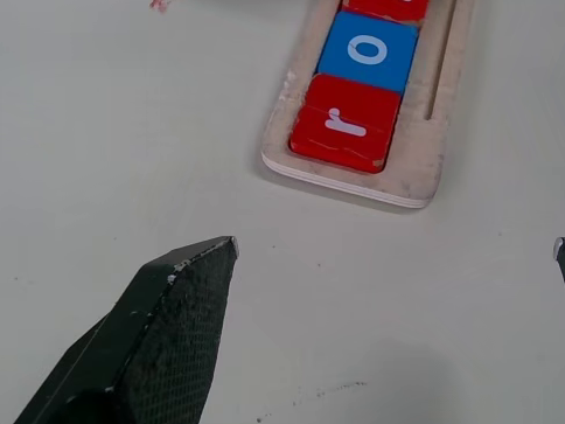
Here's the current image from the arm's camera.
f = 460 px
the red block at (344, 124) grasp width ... 3.1 cm
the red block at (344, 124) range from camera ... 15.1 cm
